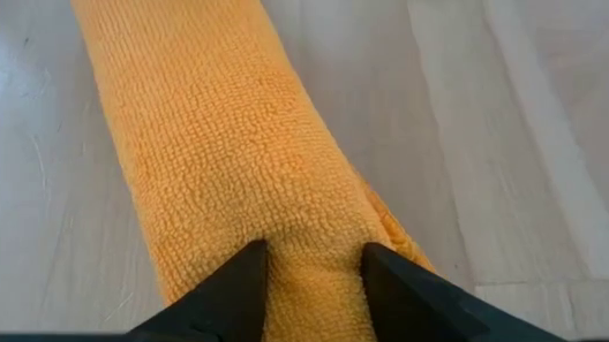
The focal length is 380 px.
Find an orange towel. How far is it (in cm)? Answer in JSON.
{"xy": [240, 176], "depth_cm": 11.5}
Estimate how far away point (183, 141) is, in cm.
12.2
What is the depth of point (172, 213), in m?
0.114
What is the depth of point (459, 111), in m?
0.146
